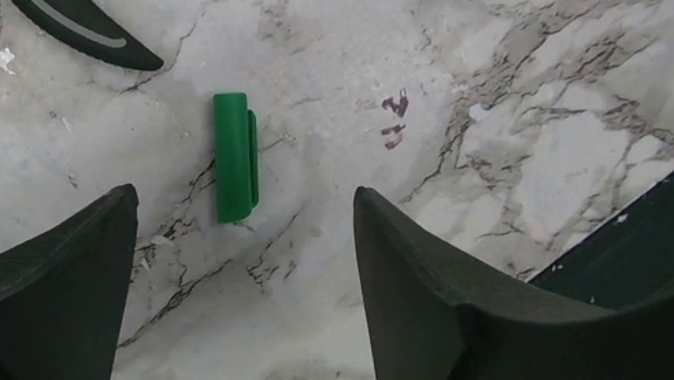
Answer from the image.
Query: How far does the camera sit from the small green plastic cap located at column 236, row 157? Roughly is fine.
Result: 17 cm.
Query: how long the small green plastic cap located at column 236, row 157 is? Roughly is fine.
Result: 4 cm.
